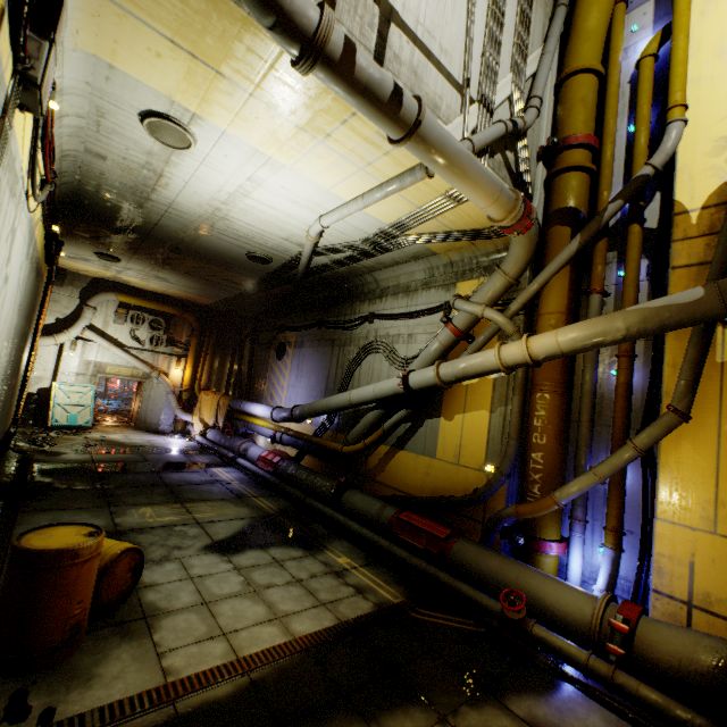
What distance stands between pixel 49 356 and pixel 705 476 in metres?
22.4

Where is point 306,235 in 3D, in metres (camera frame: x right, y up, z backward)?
(-1.43, 3.19, -9.09)

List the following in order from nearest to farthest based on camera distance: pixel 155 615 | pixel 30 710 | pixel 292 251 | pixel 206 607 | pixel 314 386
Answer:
1. pixel 30 710
2. pixel 155 615
3. pixel 206 607
4. pixel 292 251
5. pixel 314 386

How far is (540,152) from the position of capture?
773 centimetres

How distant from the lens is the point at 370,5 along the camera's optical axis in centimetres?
484

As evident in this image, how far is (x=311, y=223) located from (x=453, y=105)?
3.98m

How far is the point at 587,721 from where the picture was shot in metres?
3.99

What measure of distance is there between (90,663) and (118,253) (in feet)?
43.9

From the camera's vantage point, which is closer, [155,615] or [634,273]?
[155,615]

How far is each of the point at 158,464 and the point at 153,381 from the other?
8295mm

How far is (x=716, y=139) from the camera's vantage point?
5875mm

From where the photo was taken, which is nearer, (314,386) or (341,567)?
(341,567)

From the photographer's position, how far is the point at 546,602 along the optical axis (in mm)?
5438

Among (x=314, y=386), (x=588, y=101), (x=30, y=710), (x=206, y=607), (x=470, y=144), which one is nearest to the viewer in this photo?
(x=30, y=710)

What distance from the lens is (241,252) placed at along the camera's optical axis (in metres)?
11.4

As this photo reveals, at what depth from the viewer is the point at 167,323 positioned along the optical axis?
19219 mm

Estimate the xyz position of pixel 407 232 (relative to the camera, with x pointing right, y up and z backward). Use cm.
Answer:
(103, 308, -853)

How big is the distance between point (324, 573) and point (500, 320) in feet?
19.3

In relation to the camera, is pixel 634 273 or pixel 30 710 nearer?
pixel 30 710

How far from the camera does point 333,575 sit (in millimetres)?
6441

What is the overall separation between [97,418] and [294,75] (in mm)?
20983

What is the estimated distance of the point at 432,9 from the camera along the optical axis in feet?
18.5

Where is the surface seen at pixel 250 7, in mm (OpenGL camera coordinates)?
(-1086, 3423, -3494)
